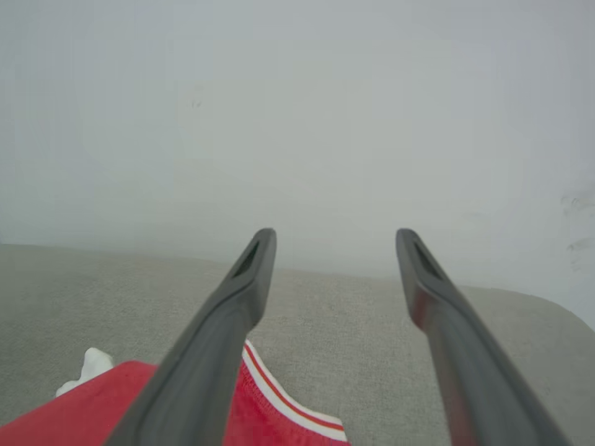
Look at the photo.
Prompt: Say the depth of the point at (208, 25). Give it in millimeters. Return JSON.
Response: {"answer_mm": 545}

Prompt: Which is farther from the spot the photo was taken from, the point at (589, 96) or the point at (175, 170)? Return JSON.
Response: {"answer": "point at (175, 170)"}

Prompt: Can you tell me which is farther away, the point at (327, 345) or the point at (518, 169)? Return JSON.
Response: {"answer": "point at (518, 169)"}

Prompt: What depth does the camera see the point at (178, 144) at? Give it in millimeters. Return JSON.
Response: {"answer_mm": 634}

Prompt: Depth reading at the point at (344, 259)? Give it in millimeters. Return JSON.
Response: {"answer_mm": 630}

